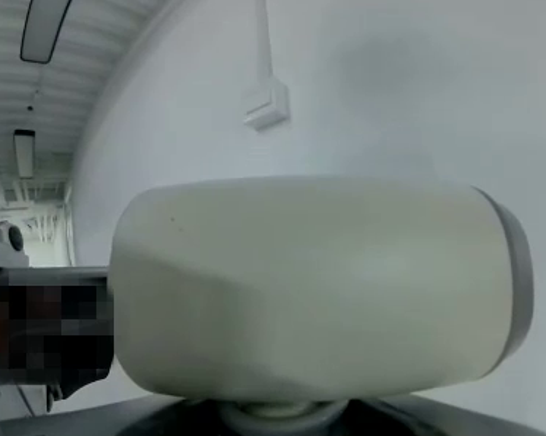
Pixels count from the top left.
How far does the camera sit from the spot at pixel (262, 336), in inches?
2.2 inches

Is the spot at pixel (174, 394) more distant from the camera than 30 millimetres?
yes

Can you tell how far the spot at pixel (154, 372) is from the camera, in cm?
5.8 centimetres

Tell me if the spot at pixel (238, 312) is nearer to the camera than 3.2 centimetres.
no

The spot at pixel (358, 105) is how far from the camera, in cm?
37.3 centimetres

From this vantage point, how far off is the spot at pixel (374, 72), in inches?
14.1 inches

